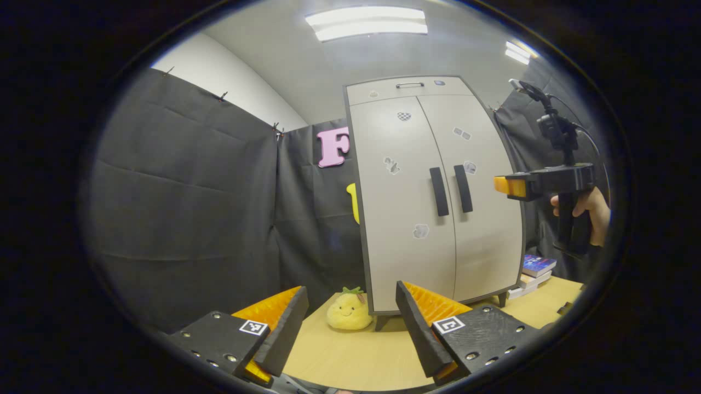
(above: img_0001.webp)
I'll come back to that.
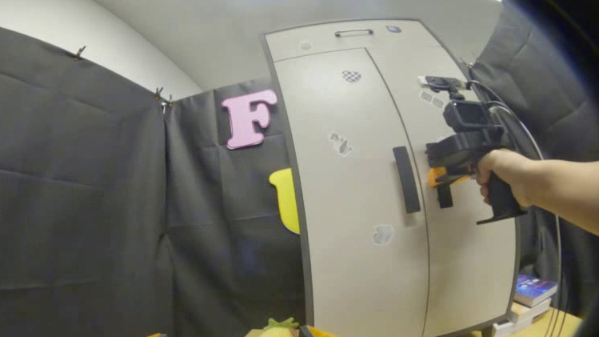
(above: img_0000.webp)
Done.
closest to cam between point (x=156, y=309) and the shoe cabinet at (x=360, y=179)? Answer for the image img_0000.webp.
shoe cabinet at (x=360, y=179)
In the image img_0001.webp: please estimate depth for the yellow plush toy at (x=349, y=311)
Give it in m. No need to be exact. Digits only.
0.60
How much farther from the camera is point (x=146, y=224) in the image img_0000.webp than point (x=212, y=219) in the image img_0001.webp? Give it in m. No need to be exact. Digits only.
0.28
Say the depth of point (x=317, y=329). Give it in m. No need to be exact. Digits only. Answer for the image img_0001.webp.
0.60
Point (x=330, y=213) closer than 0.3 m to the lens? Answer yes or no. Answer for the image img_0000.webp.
no
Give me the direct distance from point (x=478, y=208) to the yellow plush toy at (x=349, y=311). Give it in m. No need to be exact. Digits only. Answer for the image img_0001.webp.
0.65
